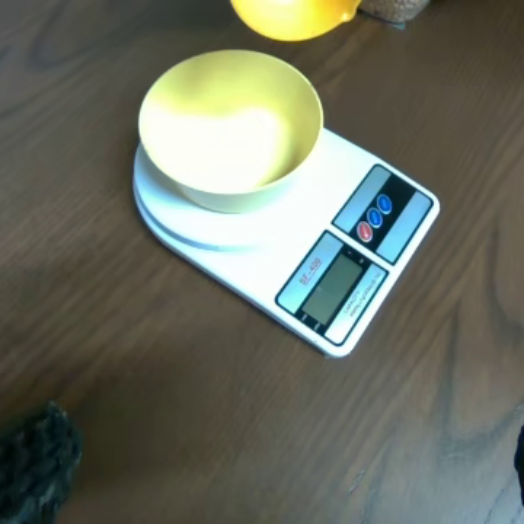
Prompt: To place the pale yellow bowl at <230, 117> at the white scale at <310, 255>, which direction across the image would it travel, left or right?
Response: right

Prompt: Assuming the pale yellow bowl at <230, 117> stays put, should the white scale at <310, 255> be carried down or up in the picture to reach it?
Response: up

